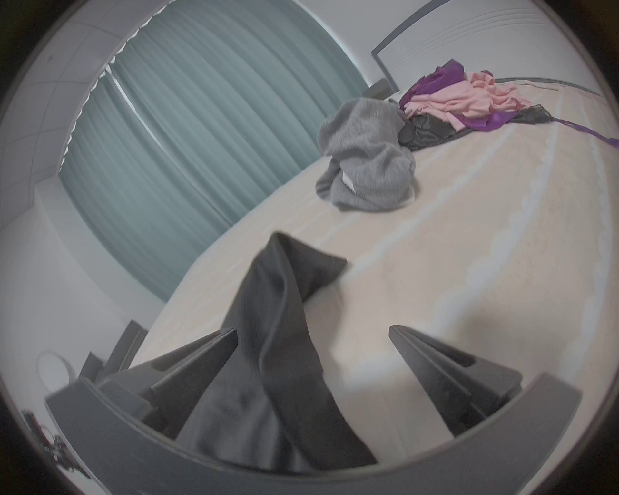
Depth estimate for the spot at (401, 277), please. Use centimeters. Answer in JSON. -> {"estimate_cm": 10.7}
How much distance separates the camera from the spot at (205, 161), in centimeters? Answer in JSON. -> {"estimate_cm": 114.6}
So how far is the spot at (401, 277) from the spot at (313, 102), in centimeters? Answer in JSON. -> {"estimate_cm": 149.4}
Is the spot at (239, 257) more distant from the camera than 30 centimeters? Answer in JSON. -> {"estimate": true}
